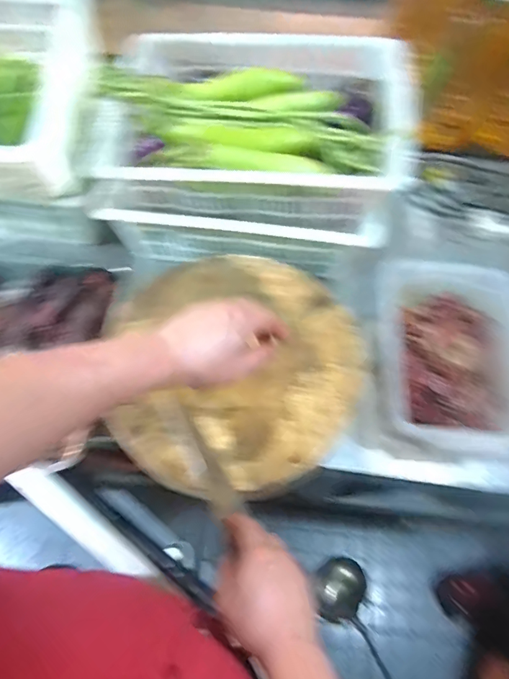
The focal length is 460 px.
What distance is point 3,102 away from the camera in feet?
2.503

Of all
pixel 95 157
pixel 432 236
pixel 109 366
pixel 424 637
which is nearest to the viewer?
pixel 109 366

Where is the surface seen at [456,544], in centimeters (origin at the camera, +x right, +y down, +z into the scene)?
(60.4, 61.3, 137.3)

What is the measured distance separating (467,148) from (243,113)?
66.1 centimetres

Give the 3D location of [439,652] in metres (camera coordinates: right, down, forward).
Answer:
(0.505, 0.851, 1.251)

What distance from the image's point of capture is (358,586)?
104.1 centimetres

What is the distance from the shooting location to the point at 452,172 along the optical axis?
42.31 inches

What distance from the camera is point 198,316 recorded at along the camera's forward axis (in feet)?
1.426

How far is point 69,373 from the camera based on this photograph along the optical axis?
0.355m

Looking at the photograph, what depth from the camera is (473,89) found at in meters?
1.049

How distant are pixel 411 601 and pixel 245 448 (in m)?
1.026

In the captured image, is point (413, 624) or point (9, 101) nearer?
point (9, 101)

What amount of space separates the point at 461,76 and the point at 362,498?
1131mm

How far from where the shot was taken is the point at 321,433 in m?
0.686

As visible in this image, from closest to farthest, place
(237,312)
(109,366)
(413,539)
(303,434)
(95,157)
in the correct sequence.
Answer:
(109,366) < (237,312) < (303,434) < (95,157) < (413,539)

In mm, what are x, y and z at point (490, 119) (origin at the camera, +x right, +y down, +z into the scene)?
(558, -520, 1086)

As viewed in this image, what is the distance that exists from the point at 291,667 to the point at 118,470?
111.5 cm

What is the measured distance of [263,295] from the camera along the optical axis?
2.653 ft

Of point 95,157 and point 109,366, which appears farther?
point 95,157

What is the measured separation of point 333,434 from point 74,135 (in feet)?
2.084

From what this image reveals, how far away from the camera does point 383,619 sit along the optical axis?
1352 mm

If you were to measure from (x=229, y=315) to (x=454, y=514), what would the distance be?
1.251 meters

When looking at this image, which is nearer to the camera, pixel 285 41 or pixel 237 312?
pixel 237 312
